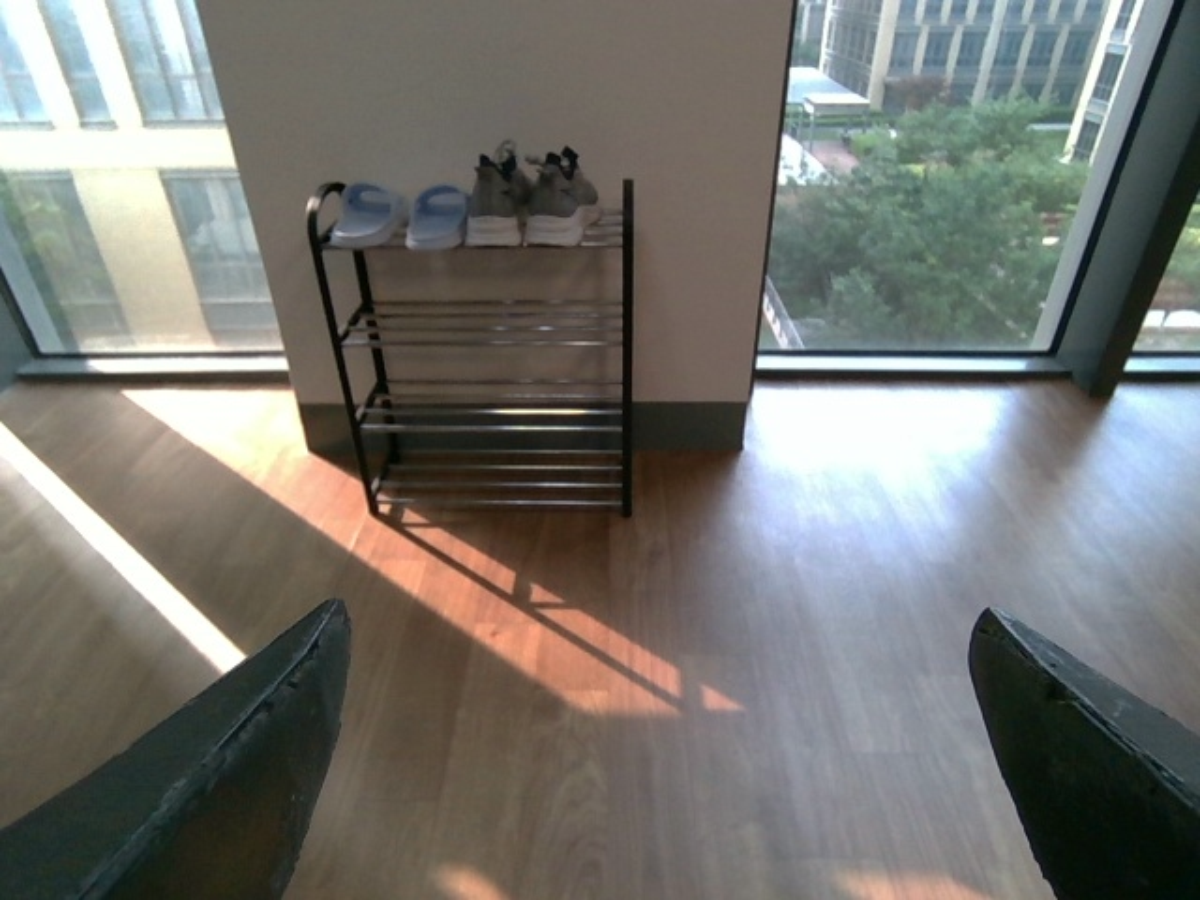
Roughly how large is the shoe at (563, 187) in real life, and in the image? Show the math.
Actual size ~ 14.6 cm
Endpoints: (563, 150), (563, 244)
Apparent size = 244 - 150 = 94 px
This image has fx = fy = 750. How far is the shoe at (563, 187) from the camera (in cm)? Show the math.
Distance = focal length * actual size / apparent size = 750 * 14.6 / 94 = 116.5 cm
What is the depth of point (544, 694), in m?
1.00
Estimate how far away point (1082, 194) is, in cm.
159.9
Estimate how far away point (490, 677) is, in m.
1.02
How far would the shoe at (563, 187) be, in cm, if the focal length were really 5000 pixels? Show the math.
Distance = focal length * actual size / apparent size = 5000 * 14.6 / 94 = 776.6 cm
